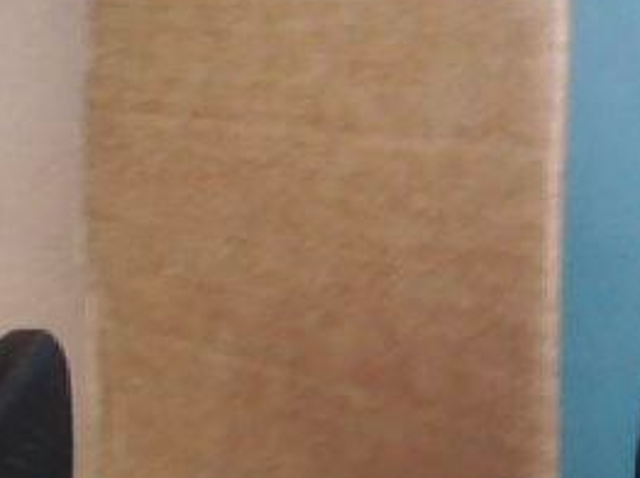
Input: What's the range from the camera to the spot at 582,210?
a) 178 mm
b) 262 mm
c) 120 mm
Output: b) 262 mm
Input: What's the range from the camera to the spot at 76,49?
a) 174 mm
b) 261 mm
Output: b) 261 mm
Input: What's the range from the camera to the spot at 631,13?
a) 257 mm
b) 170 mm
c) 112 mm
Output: a) 257 mm
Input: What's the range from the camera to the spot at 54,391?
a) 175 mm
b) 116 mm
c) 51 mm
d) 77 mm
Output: b) 116 mm
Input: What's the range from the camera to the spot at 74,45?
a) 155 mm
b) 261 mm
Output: b) 261 mm
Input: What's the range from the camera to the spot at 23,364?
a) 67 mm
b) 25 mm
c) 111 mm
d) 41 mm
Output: c) 111 mm
